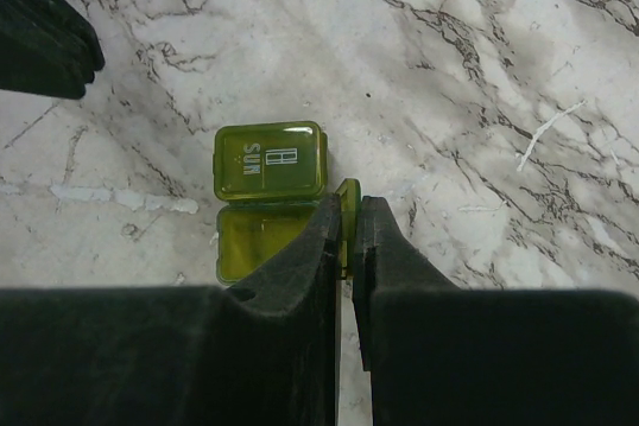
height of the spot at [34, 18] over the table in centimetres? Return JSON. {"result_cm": 11.0}
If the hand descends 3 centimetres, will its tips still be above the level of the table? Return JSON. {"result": true}
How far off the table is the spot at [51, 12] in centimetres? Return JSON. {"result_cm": 10.7}
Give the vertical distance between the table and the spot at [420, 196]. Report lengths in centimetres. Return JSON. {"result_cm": 0.0}
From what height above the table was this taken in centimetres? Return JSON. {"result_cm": 19.3}
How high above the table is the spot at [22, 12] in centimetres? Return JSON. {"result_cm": 11.2}
